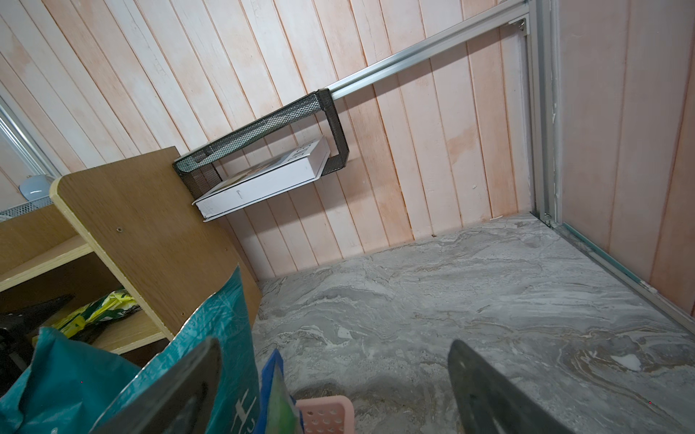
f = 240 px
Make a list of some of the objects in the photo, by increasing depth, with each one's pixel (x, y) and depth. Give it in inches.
1. teal plastic bag: [223, 316], 6.7 in
2. pink plastic basket: [332, 415], 10.9 in
3. wooden shelf unit: [132, 224], 14.0 in
4. white book: [305, 164], 16.8 in
5. black mesh shelf: [196, 168], 19.2 in

